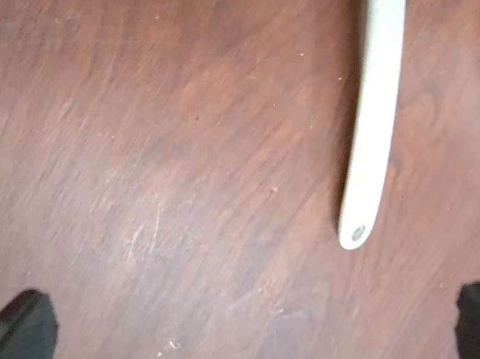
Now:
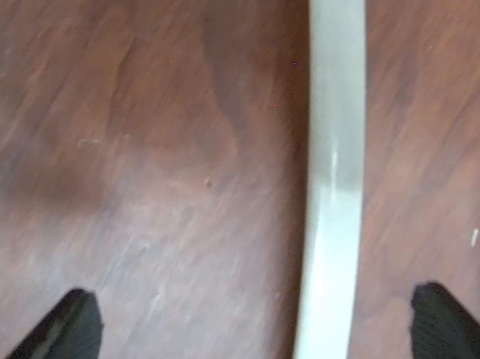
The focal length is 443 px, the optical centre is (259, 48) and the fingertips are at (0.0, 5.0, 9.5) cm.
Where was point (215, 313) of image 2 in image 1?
[296, 88]
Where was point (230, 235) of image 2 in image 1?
[308, 25]
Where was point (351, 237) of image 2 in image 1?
[397, 31]
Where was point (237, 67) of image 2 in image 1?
out of view
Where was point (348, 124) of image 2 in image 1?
out of view
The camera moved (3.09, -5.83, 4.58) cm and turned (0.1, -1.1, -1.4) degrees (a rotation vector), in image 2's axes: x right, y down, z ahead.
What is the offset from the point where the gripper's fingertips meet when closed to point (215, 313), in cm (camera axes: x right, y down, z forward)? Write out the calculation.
In image 1: (296, 88)
Lens distortion: small
Corrected for the turn = (296, 88) rotated by (-0.1, 1.1, 1.4) degrees = (304, 90)
Disparity in y = 90 - 313 = -223 px
Pixels from centre = 90 - 48 = 42 px
Depth = (focal length * move down - pixels from centre * move ahead) / disparity = (443 * (-5.83) - 42 * 4.58) / (-223) = (-2582.69 - 192.36) / (-223) = -2775.05 / (-223) = 12.4 cm
Right of the camera ≈ -1.2 cm
Down from the camera ≈ 6.9 cm
Offset = (right, down, depth) - fingertips = (-1.2, 6.9, 12.4) - (0.0, 5.0, 9.5) = (-1.2, 1.9, 2.9) cm
Between the fingers? no
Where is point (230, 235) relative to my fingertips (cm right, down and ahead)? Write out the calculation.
In image 1: (308, 25)
Lens distortion: small
Corrected for the turn = (308, 25) rotated by (-0.1, 1.1, 1.4) degrees = (317, 27)
Disparity in y = 27 - 235 = -208 px
Pixels from centre = 27 - 48 = -21 px
Depth = (focal length * move down - pixels from centre * move ahead) / disparity = (443 * (-5.83) - (-21) * 4.58) / (-208) = (-2582.69 - (-96.18)) / (-208) = -2486.51 / (-208) = 12.0 cm
Right of the camera ≈ -0.8 cm
Down from the camera ≈ 4.7 cm
Offset = (right, down, depth) - fingertips = (-0.8, 4.7, 12.0) - (0.0, 5.0, 9.5) = (-0.8, -0.3, 2.5) cm
Between the fingers? no
